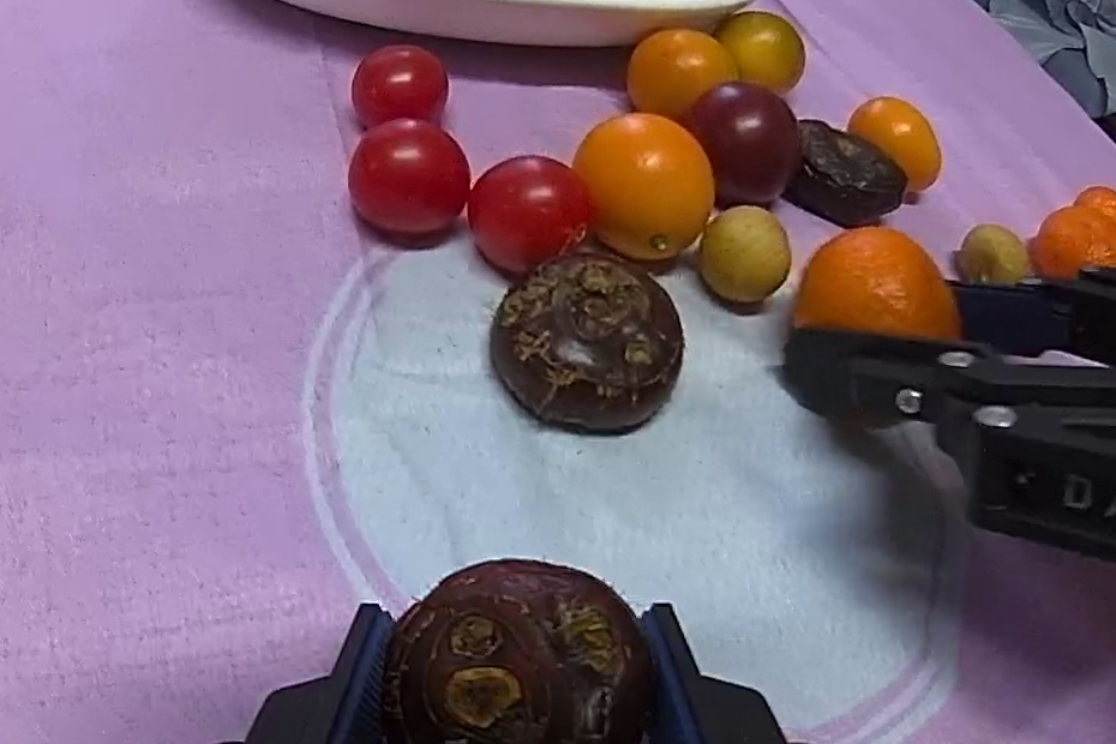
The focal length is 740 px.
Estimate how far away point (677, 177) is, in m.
0.171
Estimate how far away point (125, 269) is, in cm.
16.2
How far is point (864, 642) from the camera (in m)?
0.143
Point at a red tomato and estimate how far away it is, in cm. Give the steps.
Pixel: (526, 204)
Opposite edges: (473, 237), (582, 183)
Size in pixels = √((582 - 473)² + (237 - 183)²) = 122 px
Real size ≈ 2.9 cm
Depth = focal length × real size / size in pixels = 740 × 2.9 / 122 = 17.6 cm
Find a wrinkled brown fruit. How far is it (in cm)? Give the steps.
Pixel: (520, 670)
Opposite edges: (384, 682), (649, 713)
Size in pixels = √((649 - 384)² + (713 - 682)²) = 267 px
Real size ≈ 3.9 cm
Depth = focal length × real size / size in pixels = 740 × 3.9 / 267 = 10.8 cm
